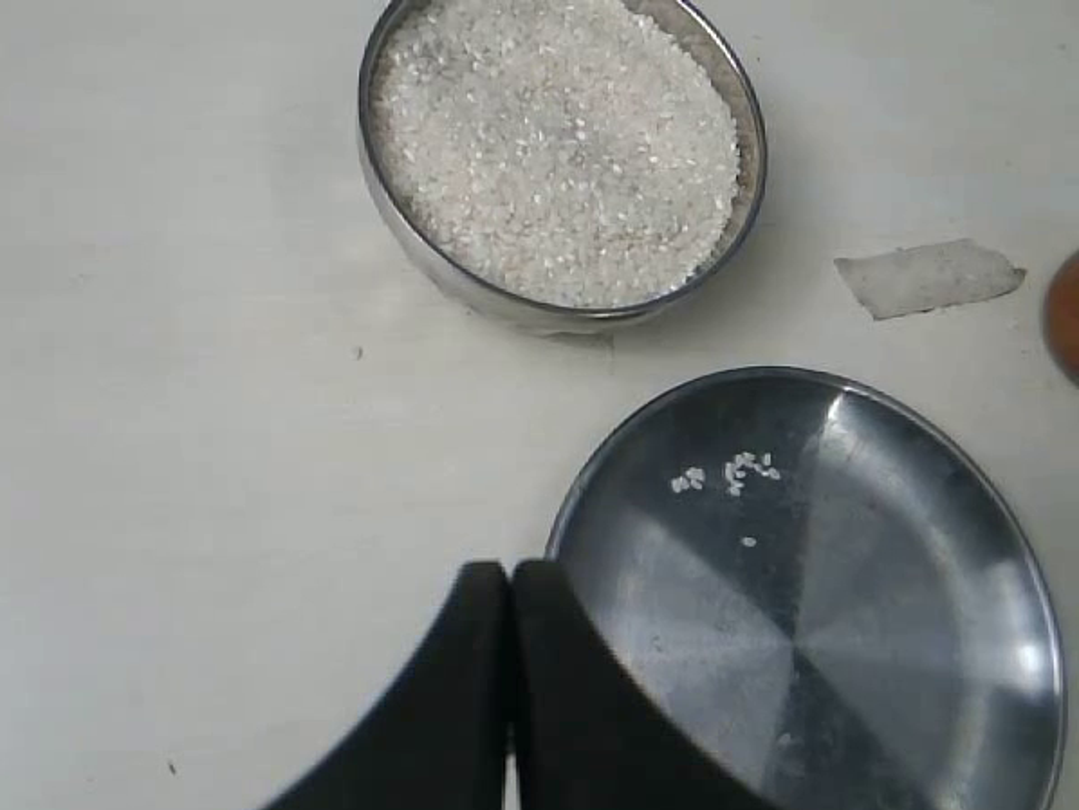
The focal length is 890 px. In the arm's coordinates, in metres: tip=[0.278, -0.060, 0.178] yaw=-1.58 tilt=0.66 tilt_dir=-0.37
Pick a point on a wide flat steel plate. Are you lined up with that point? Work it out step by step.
Wide flat steel plate: pixel (861, 596)
Spot straight below the gripper: (356, 625)
Offset right in the picture ≈ 0.186 m
Offset up in the picture ≈ 0.011 m
Picture right, in the arm's axes = (cos(yaw), sin(yaw)) = (cos(-1.58), sin(-1.58)) = (-0.009, -1.000)
Picture up, in the arm's axes = (-sin(yaw), cos(yaw)) = (1.000, -0.009)
Move = offset right · picture right + offset up · picture up = 0.186 · (-0.009, -1.000) + 0.011 · (1.000, -0.009) = (0.009, -0.186) m
New position = tip + move = (0.278, -0.060) + (0.009, -0.186) = (0.287, -0.246) m
Length of the move = √(0.009² + (-0.186)²) = 0.186 m
Lined up (within 0.02 m)? 0.186 ≥ 0.02, so no
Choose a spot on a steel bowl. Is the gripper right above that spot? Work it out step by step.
Steel bowl: pixel (560, 154)
Spot straight below the gripper: (356, 625)
Offset right in the picture ≈ 0.055 m
Offset up in the picture ≈ 0.151 m
Picture right, in the arm's axes = (cos(yaw), sin(yaw)) = (cos(-1.58), sin(-1.58)) = (-0.009, -1.000)
Picture up, in the arm's axes = (-sin(yaw), cos(yaw)) = (1.000, -0.009)
Move = offset right · picture right + offset up · picture up = 0.055 · (-0.009, -1.000) + 0.151 · (1.000, -0.009) = (0.151, -0.056) m
New position = tip + move = (0.278, -0.060) + (0.151, -0.056) = (0.429, -0.116) m
Length of the move = √(0.151² + (-0.056)²) = 0.161 m
Lined up (within 0.02 m)? 0.161 ≥ 0.02, so no
